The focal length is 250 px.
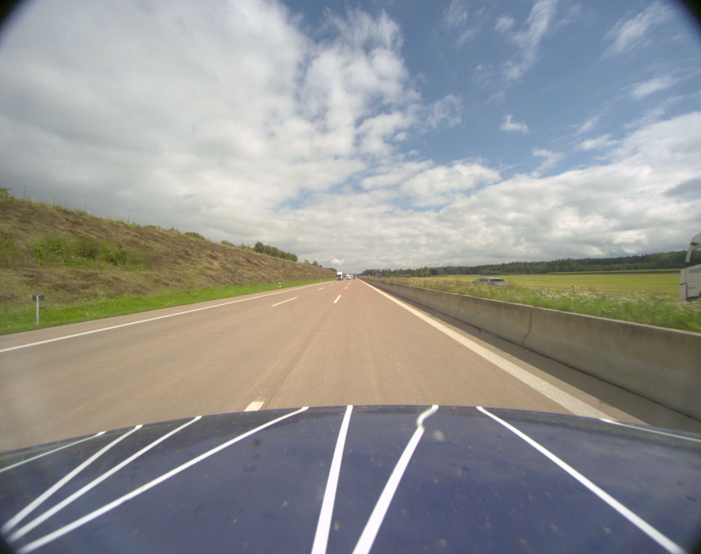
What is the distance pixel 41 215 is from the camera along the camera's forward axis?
69.3ft

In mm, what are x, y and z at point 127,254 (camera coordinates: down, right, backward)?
(-1886, -18898, -21349)

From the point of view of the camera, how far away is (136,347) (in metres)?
6.56

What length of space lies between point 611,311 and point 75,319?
19969 millimetres

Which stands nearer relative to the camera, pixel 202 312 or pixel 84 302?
pixel 202 312

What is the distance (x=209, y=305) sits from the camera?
17.1m

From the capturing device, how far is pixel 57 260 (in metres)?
16.6

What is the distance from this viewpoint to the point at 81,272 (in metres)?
17.5

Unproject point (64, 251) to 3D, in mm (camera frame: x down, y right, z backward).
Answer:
(-1715, -19310, -17032)

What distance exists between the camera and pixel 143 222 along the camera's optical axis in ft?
111

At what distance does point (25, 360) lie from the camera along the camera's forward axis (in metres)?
5.72

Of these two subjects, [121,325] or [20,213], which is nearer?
[121,325]

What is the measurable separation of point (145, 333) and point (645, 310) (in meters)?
12.5

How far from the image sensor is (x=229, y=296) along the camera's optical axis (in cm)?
2386

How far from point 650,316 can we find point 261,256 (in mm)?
74357

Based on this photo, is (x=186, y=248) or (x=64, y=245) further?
(x=186, y=248)

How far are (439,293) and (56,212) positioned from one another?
34208 millimetres

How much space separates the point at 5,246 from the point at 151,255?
9222mm

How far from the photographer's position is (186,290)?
24.1 m

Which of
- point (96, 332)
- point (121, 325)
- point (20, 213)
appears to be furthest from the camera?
point (20, 213)

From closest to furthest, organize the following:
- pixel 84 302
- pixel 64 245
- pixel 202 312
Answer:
pixel 202 312 → pixel 84 302 → pixel 64 245

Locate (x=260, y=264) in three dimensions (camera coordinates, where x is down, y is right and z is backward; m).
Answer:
(-2.99, -21.35, -59.63)

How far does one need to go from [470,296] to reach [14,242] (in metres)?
25.3
